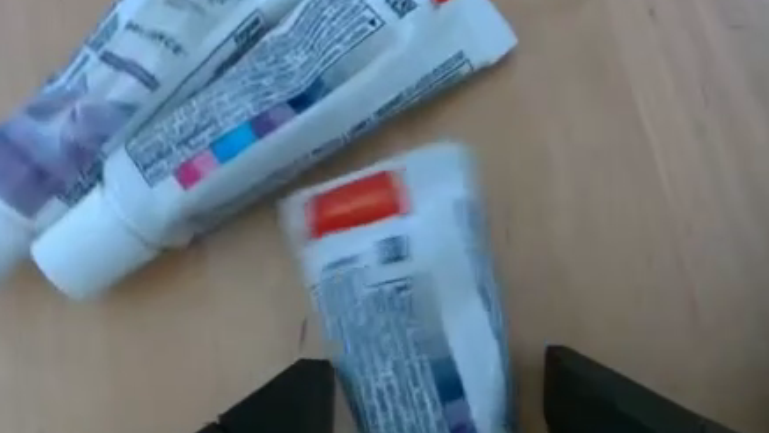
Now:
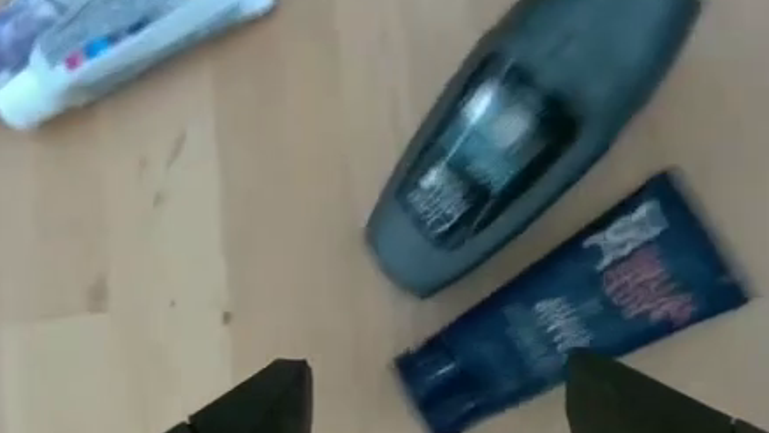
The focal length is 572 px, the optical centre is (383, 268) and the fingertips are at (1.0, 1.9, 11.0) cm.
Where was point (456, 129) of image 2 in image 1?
out of view
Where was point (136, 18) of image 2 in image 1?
[299, 84]
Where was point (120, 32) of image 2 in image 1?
[273, 110]
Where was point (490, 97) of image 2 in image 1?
out of view
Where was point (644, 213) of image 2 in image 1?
out of view
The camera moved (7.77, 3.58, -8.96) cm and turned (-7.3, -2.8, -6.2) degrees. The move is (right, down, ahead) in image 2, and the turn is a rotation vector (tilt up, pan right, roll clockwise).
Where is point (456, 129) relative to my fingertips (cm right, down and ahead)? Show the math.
Match in image 1: out of view, so can't triangulate
Estimated depth: about 16.1 cm
Right of the camera = (x - centre x) * depth / focal length = (456 - 383) * 16.1 / 572 = 2.1 cm
Down from the camera = (y - centre y) * depth / focal length = (129 - 268) * 16.1 / 572 = -3.9 cm
Offset = (right, down, depth) - fingertips = (2.1, -3.9, 16.1) - (1.0, 1.9, 11.0) = (1.1, -5.8, 5.1) cm
If I closed now, would that point be between the fingertips? no
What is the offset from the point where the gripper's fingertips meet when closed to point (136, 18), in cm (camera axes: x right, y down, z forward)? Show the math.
Match in image 1: (299, 84)
Lens distortion: small
Corrected for the turn = (299, 84) rotated by (7.3, 2.8, 6.2) degrees = (349, -6)
Disparity in x = 349 - 136 = 213 px
Pixels from centre = 349 - 383 = -34 px
Depth = (focal length * move right - pixels from centre * move ahead) / disparity = (572 * 7.77 - (-34) * (-8.96)) / 213 = (4444.44 - 304.64) / 213 = 4139.8 / 213 = 19.4 cm
Right of the camera: about -8.5 cm
Down from the camera: about -8.6 cm
Offset = (right, down, depth) - fingertips = (-8.5, -8.6, 19.4) - (1.0, 1.9, 11.0) = (-9.5, -10.5, 8.4) cm
If I closed now, would that point be between the fingertips? no
